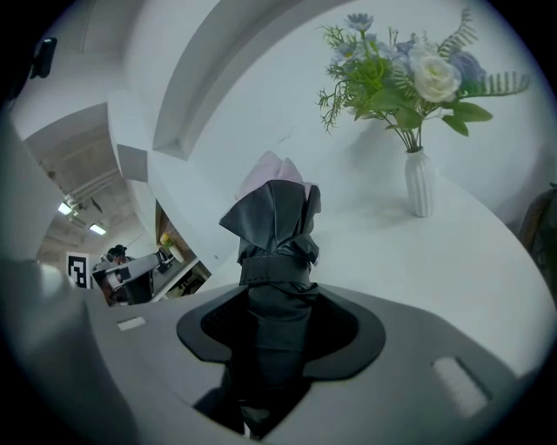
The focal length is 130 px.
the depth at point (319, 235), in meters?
Depth: 0.347 meters.

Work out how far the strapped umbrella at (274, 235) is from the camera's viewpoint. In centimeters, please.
Maybe 9.6 centimeters.

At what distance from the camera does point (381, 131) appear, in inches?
Around 9.5 inches.

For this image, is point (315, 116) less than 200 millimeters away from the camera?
no

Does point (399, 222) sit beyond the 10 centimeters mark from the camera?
yes

